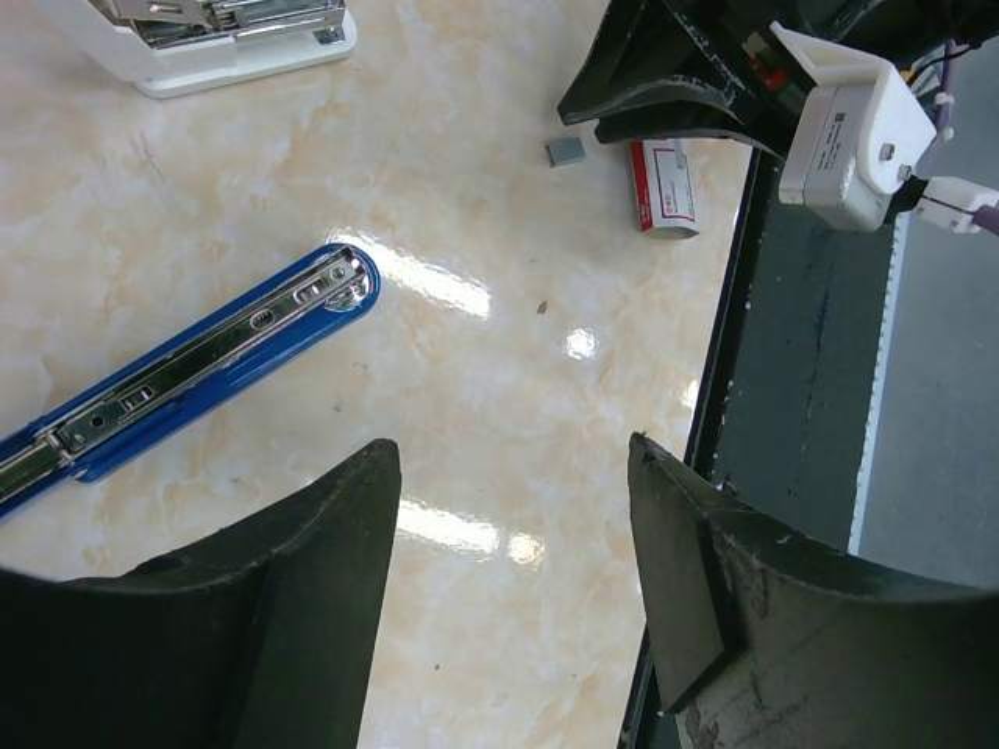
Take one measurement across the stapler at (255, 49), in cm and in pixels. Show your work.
Real size ≈ 11.6 cm
Opposite edges: (83, 49), (351, 49)
Size in pixels = 351 - 83 = 268 px
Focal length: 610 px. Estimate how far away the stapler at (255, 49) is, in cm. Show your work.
Depth = focal length · real size / size in pixels = 610 · 11.6 / 268 = 26.4 cm
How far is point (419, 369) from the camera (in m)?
0.304
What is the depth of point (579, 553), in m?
0.327
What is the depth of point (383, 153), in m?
0.308
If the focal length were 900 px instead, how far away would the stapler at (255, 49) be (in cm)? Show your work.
Depth = focal length · real size / size in pixels = 900 · 11.6 / 268 = 39.0 cm
